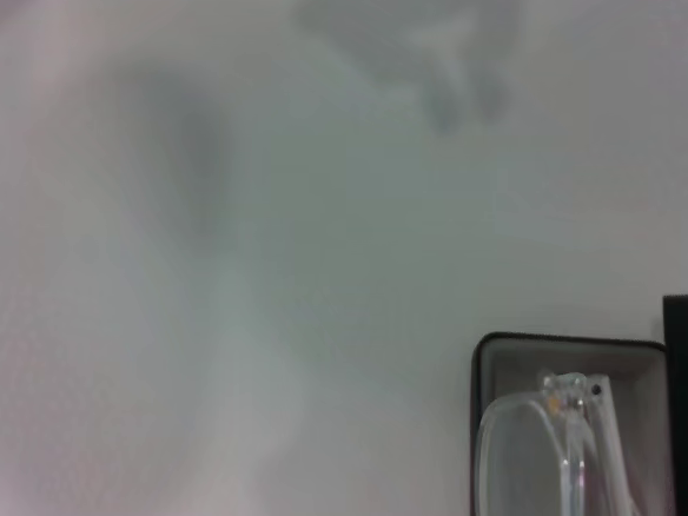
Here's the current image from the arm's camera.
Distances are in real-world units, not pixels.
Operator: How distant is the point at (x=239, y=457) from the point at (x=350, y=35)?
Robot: about 180 mm
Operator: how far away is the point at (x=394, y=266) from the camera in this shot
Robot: about 280 mm
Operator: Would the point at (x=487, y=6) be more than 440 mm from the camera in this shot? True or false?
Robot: false
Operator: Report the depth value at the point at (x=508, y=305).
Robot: about 275 mm
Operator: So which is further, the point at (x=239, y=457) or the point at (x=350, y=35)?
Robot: the point at (x=350, y=35)
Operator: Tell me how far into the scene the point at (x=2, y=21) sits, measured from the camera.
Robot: about 311 mm
